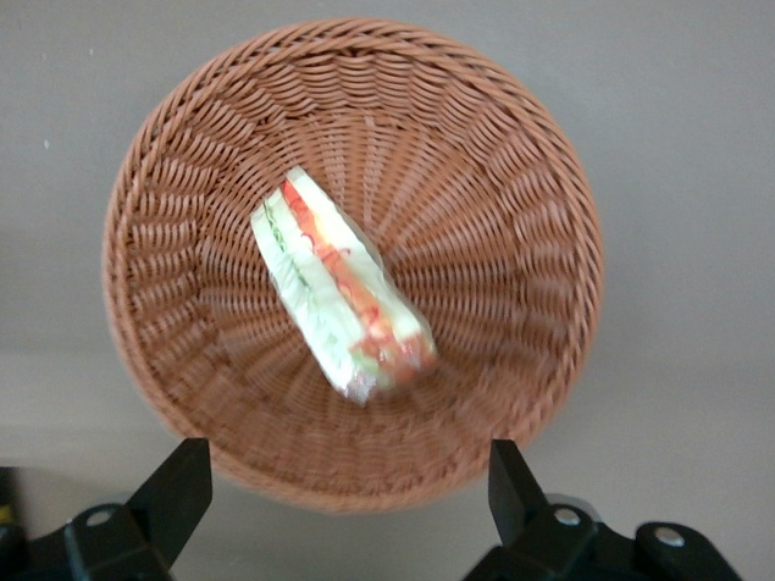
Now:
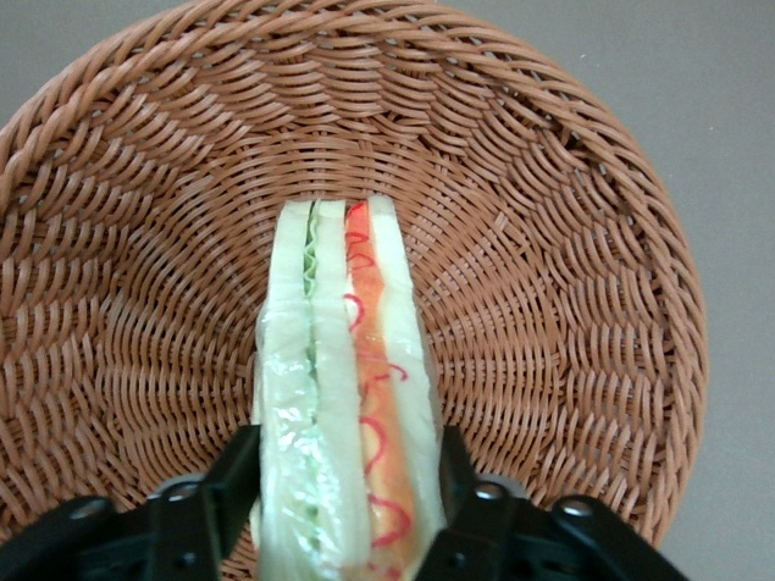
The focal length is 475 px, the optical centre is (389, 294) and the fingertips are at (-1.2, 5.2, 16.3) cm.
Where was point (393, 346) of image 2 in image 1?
[336, 242]
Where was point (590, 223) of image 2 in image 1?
[408, 81]
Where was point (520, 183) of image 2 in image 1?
[357, 93]
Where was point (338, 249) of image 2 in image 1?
[288, 215]
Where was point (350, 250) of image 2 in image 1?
[294, 211]
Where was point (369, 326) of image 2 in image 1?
[319, 241]
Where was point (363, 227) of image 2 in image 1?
[293, 194]
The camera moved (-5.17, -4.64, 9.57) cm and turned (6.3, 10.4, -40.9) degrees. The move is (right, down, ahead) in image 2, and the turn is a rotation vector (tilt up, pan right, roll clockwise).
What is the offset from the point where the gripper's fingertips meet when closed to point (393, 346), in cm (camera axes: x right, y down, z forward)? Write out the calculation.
Match in image 1: (336, 242)
Lens distortion: small
Without the rotation = (336, 242) rotated by (-6.3, -10.4, 40.9) degrees = (285, 237)
Parallax in y = 237 − 346 = -109 px
Pixels from centre = 237 − 294 = -57 px
Depth = (focal length × move down − pixels from centre × move ahead) ÷ parallax = (475 × (-4.64) − (-57) × 9.57) ÷ (-109) = (-2204 − (-545.49)) ÷ (-109) = -1658.51 ÷ (-109) = 15.2 cm
Right of the camera = (x − centre x) × depth ÷ focal length = (393 − 389) × 15.2 ÷ 475 = 0.1 cm
Down from the camera = (y − centre y) × depth ÷ focal length = (346 − 294) × 15.2 ÷ 475 = 1.7 cm
From the fingertips = (right, down, depth) − fingertips = (0.1, 1.7, 15.2) − (-1.2, 5.2, 16.3) = (1.3, -3.5, -1.1) cm
Between the fingers? no
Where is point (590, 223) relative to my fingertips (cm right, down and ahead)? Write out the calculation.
Match in image 1: (408, 81)
Lens distortion: small
Without the rotation = (408, 81) rotated by (-6.3, -10.4, 40.9) degrees = (440, 172)
Parallax in x = 440 − 590 = -150 px
Pixels from centre = 440 − 389 = 51 px
Depth = (focal length × move right − pixels from centre × move ahead) ÷ parallax = (475 × (-5.17) − 51 × 9.57) ÷ (-150) = (-2455.75 − 488.07) ÷ (-150) = -2943.82 ÷ (-150) = 19.6 cm
Right of the camera = (x − centre x) × depth ÷ focal length = (590 − 389) × 19.6 ÷ 475 = 8.3 cm
Down from the camera = (y − centre y) × depth ÷ focal length = (223 − 294) × 19.6 ÷ 475 = -2.9 cm
From the fingertips = (right, down, depth) − fingertips = (8.3, -2.9, 19.6) − (-1.2, 5.2, 16.3) = (9.5, -8.1, 3.3) cm
Between the fingers? no
